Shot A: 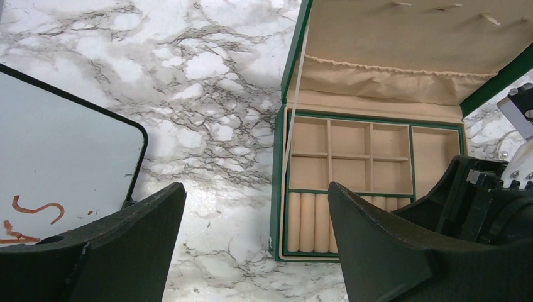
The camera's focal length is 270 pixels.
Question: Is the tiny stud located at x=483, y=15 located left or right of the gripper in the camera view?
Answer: right

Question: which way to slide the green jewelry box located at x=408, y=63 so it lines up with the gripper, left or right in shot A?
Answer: left

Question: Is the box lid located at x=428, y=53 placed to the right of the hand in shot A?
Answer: Yes

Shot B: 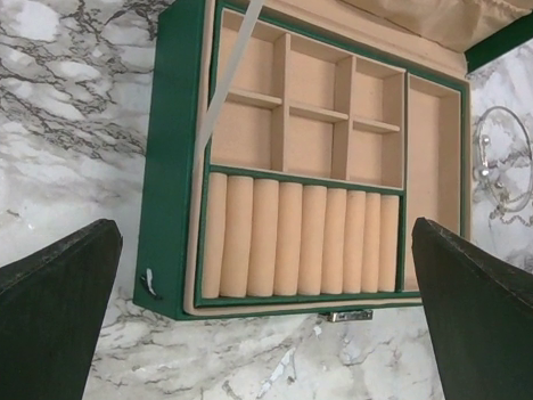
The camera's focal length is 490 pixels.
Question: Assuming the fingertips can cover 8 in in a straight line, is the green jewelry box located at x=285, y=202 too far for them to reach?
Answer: No

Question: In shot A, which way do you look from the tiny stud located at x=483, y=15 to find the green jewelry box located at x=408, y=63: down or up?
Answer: down

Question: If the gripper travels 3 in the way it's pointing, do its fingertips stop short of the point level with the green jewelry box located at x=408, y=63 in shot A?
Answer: Yes

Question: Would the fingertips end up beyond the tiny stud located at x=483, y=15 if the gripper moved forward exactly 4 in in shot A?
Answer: No

